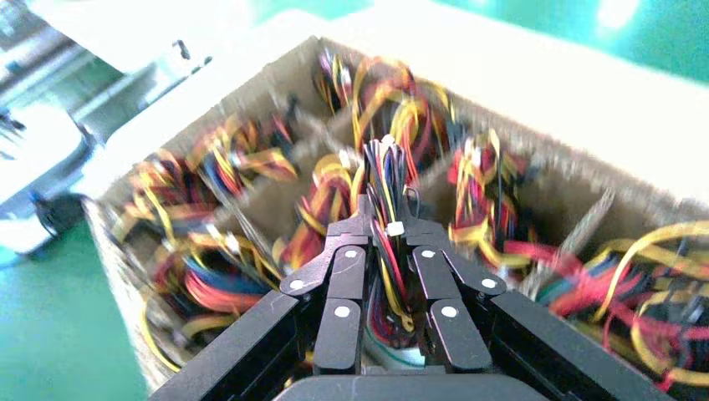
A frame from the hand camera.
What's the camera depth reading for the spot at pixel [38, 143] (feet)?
5.1
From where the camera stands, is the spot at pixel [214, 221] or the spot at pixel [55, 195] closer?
spot at pixel [214, 221]
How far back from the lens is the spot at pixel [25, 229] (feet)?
4.9
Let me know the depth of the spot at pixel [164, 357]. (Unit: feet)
0.6
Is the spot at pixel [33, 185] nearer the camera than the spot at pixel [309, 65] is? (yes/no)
no
